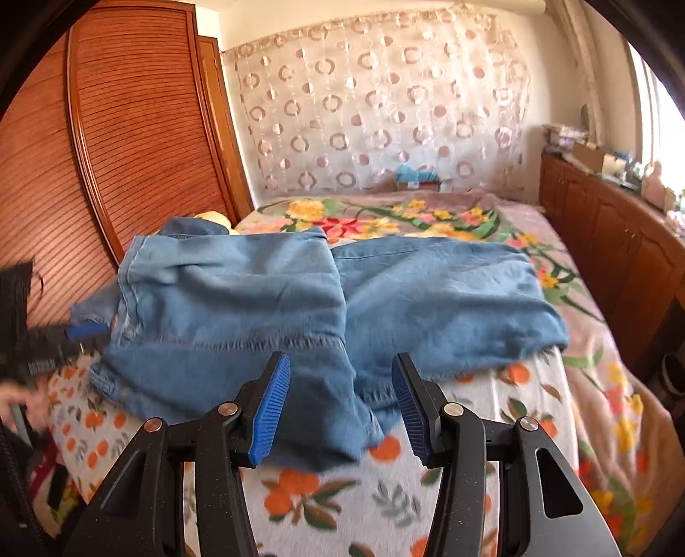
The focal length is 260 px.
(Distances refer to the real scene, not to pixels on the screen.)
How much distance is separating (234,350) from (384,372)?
0.127 meters

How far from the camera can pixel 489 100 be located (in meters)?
1.278

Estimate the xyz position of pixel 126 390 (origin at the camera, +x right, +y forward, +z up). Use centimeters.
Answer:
(-23.9, 21.9, -10.9)

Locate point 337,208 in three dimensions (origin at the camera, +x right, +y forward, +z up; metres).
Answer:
(-0.014, 1.274, 0.405)

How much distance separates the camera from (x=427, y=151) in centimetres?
169.4

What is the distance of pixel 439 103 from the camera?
4.729ft

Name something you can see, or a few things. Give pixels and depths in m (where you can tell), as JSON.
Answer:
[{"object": "blanket", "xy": [400, 503], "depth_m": 0.139}, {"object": "bed", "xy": [560, 400], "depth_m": 0.170}, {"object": "long wooden cabinet", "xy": [600, 223]}, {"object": "blue pants", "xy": [265, 308], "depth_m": 0.249}]

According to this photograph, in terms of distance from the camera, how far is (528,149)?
1368 mm

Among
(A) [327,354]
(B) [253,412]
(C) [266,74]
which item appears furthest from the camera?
(C) [266,74]

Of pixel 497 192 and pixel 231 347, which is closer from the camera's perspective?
pixel 231 347

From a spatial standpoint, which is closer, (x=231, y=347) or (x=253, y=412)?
(x=253, y=412)

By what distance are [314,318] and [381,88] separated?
6.426 ft

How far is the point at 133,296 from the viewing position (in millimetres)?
304

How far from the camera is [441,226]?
1.006 metres

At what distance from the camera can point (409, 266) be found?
0.302 m

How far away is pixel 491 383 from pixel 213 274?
0.322m

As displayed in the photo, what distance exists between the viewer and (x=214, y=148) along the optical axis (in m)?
1.146

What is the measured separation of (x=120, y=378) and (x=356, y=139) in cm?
201.4
